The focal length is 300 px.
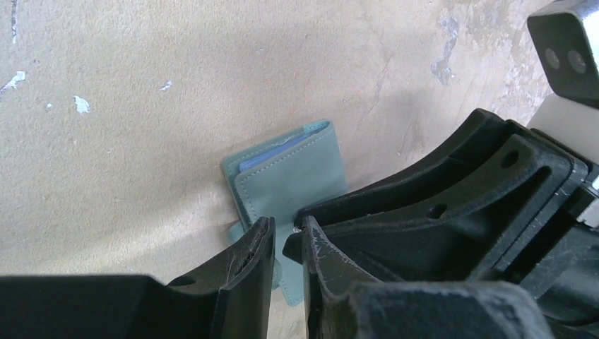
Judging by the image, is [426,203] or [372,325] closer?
[372,325]

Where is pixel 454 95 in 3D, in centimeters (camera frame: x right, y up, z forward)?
(14.5, 7.4, 29.2)

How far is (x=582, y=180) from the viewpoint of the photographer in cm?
10.1

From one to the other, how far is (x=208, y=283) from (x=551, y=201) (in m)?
0.12

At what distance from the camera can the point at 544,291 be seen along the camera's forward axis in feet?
0.39

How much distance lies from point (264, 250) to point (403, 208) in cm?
7.0

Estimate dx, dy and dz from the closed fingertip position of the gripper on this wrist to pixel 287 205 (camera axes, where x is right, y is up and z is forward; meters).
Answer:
(-0.003, 0.005, 0.037)

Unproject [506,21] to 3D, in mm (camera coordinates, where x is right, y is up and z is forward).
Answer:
(212, 158, 315)

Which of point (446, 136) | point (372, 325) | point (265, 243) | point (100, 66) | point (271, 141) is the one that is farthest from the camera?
point (446, 136)

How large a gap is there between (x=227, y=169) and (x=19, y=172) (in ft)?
0.29

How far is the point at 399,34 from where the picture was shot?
0.23 meters

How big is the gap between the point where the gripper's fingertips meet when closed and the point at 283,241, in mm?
43

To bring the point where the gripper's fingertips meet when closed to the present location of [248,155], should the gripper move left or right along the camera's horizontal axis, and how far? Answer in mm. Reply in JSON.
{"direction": "left", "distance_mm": 25}

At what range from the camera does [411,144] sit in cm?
27.0

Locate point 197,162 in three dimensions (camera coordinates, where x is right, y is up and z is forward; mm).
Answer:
(-58, 5, 166)

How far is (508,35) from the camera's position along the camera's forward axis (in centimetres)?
32.4

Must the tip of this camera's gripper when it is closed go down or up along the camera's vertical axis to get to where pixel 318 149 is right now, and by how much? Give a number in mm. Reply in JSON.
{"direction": "up", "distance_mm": 39}

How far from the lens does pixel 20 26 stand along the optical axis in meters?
0.12

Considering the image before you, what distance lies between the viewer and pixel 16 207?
12.7cm

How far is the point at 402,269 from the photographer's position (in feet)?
0.47

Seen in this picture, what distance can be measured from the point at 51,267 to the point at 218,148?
3.74 inches

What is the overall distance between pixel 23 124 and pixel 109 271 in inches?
3.07

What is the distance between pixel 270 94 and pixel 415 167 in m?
0.09

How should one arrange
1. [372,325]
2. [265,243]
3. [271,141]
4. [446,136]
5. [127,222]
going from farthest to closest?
[446,136]
[271,141]
[127,222]
[265,243]
[372,325]

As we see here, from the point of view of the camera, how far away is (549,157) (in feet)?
0.33

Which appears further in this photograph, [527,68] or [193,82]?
[527,68]

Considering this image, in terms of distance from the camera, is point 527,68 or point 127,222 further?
point 527,68
